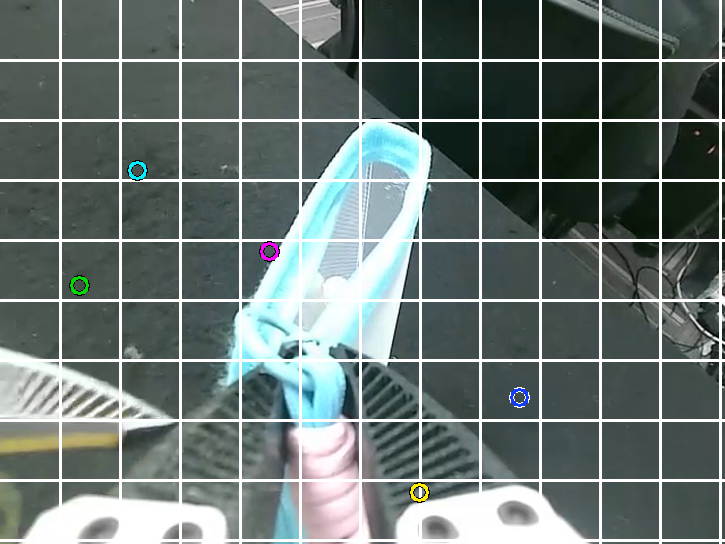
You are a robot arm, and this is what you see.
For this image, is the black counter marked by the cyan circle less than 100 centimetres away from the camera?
Yes
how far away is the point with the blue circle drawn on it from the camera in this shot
37.6 centimetres
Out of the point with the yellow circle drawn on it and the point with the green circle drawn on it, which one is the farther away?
The point with the green circle drawn on it
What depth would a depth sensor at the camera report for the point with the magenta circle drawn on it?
39.4 centimetres
